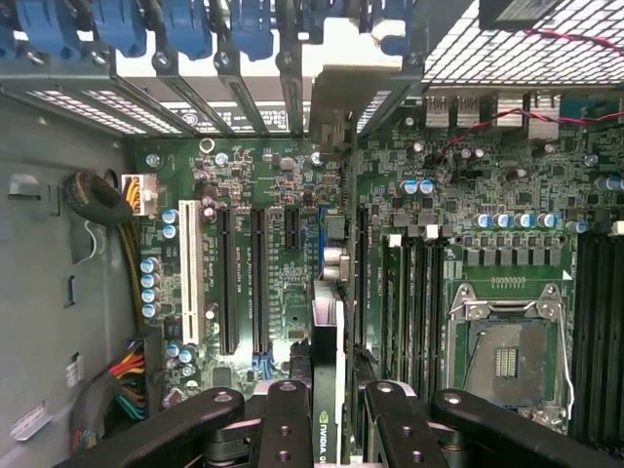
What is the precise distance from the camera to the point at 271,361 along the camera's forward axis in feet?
0.796

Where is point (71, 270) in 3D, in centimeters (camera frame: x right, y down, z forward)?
(-11.4, 1.5, 18.2)

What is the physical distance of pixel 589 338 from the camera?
24.4 centimetres

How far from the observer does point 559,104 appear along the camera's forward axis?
0.673ft

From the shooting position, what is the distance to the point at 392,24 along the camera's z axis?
0.110 metres

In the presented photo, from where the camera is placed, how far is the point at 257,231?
0.235m

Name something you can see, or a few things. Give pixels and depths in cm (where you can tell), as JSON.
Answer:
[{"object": "gpu", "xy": [326, 331]}, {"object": "motherboard", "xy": [292, 184], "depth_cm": 23.6}]

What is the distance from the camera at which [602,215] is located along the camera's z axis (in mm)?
240

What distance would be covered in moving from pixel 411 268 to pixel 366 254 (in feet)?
0.101

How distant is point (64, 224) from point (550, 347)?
0.941 ft

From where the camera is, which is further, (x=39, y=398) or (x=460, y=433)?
(x=39, y=398)

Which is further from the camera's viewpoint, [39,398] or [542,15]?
[39,398]

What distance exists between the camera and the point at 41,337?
16.1cm

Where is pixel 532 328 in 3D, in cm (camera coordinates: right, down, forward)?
(14.1, 5.7, 24.2)

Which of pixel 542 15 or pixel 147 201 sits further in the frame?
pixel 147 201

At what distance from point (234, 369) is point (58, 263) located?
0.395 feet

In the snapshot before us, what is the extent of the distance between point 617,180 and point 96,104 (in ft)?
0.941

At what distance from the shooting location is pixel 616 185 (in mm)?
232
